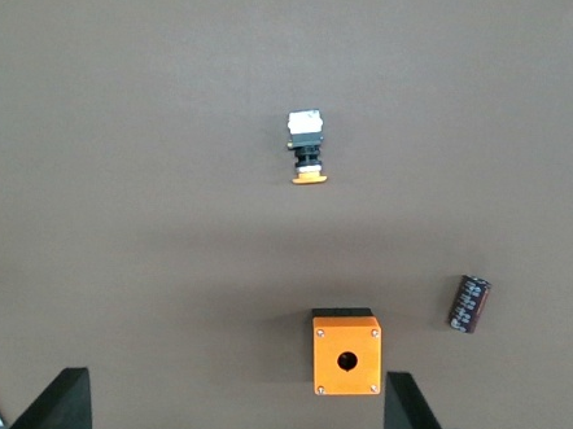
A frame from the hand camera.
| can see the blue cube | False |
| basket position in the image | Not in this picture |
